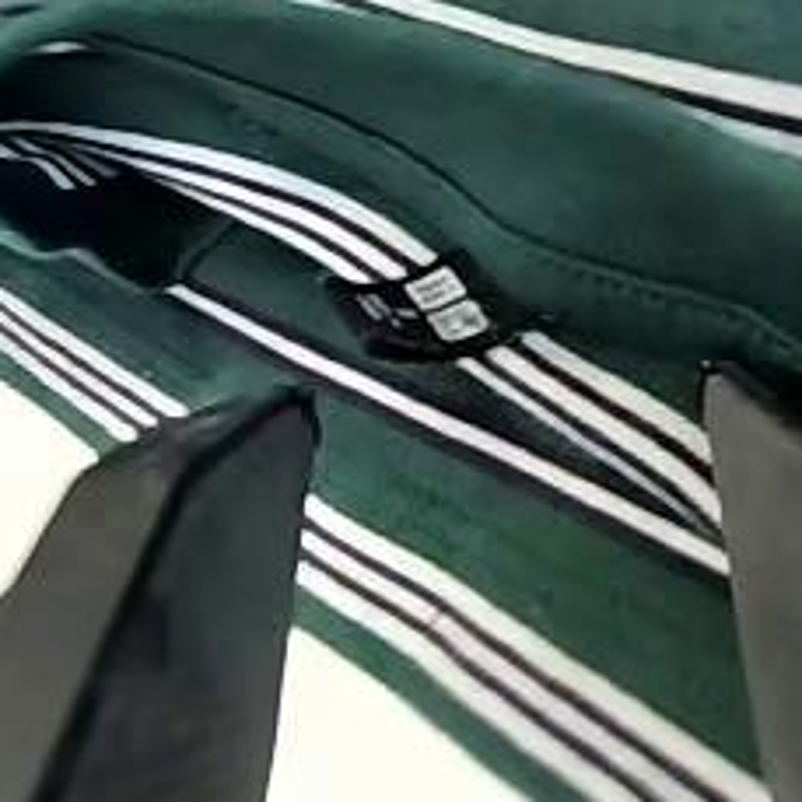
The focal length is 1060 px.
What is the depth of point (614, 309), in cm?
11.2
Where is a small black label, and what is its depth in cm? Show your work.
Pixel: (436, 313)
Edge pixels: (418, 271), (435, 357)
Span in pixels = √((435 − 418)² + (357 − 271)²) = 88 px
Physical span ≈ 1.1 cm
Depth = focal length × physical span / span in pixels = 1060 × 1.1 / 88 = 13.2 cm
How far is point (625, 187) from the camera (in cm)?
10.1
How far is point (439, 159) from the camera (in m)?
0.119
